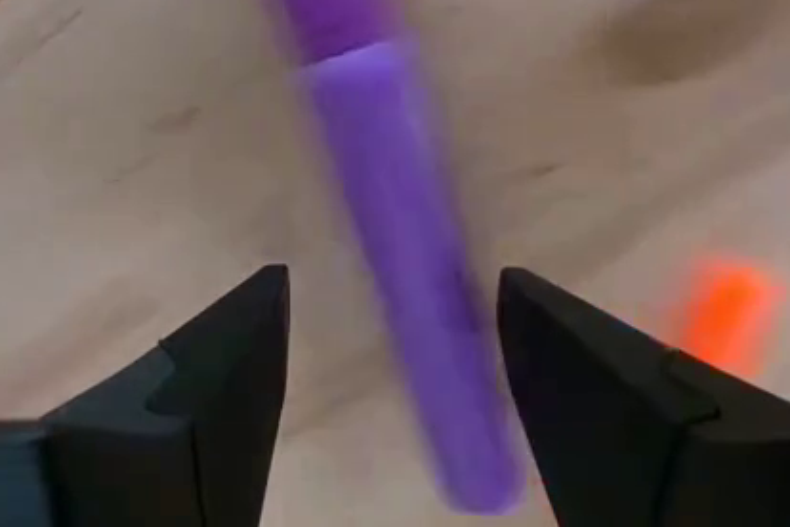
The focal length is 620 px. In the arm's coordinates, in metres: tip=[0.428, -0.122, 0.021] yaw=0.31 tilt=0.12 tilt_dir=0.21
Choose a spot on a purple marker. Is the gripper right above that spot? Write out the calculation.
Purple marker: pixel (373, 207)
Going straight down, the gripper lands at: (399, 288)
Gap right in the image ≈ -0.005 m
Gap up in the image ≈ 0.016 m
Image right, in the arm's axes = (cos(yaw), sin(yaw)) = (cos(0.31), sin(0.31)) = (0.952, 0.305)
Image up, in the arm's axes = (-sin(yaw), cos(yaw)) = (-0.305, 0.952)
Move = gap right * image right + gap up * image up = -0.005 * (0.952, 0.305) + 0.016 * (-0.305, 0.952) = (-0.010, 0.014) m
Goal = tip + move = (0.428, -0.122) + (-0.010, 0.014) = (0.418, -0.108) m
Distance to move = sqrt((-0.010)^2 + 0.014^2) = 0.017 m
Lined up (within 0.02 m)? 0.017 < 0.02, so yes
